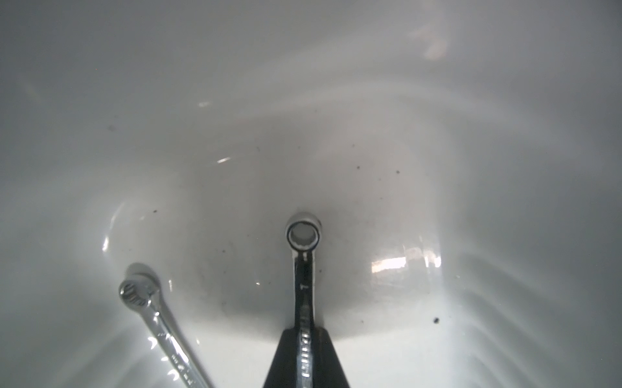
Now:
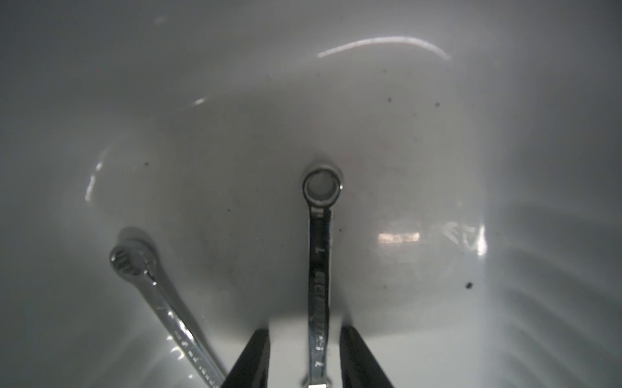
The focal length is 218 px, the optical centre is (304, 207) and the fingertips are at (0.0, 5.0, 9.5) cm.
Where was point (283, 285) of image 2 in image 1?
[271, 314]
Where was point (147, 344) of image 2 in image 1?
[145, 366]
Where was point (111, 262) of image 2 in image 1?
[120, 295]
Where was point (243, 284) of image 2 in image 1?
[235, 313]
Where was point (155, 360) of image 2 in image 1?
[151, 382]
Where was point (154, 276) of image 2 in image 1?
[156, 307]
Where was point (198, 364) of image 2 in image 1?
[192, 386]
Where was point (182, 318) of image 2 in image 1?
[179, 343]
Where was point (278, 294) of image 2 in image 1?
[267, 323]
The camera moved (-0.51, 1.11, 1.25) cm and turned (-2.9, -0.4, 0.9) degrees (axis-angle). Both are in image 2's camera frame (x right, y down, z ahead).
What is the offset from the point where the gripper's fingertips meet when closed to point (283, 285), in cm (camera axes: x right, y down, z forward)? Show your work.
Same point in image 1: (271, 314)
Lens distortion: small, but non-square pixels can throw off triangulation
Depth by eye ~ 8.4 cm
Right of the camera ~ -0.8 cm
Down from the camera ~ 2.8 cm
From the fingertips = (right, down, depth) - fingertips = (-0.8, 2.8, 8.4) - (0.0, 5.0, 9.5) = (-0.8, -2.2, -1.1) cm
Would closing now pinch that exact spot? no
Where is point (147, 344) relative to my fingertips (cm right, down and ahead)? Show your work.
Same point in image 1: (145, 366)
Lens distortion: small
Corrected for the turn = (145, 366) rotated by (2.9, 0.4, -0.9) degrees = (155, 351)
Disparity in x = 155 - 147 = 8 px, too small to triangulate
Depth by eye ~ 9.4 cm
Right of the camera ~ -6.7 cm
Down from the camera ~ 5.5 cm
From the fingertips = (right, down, depth) - fingertips = (-6.7, 5.5, 9.4) - (0.0, 5.0, 9.5) = (-6.7, 0.5, -0.1) cm
Would closing now pinch that exact spot? no
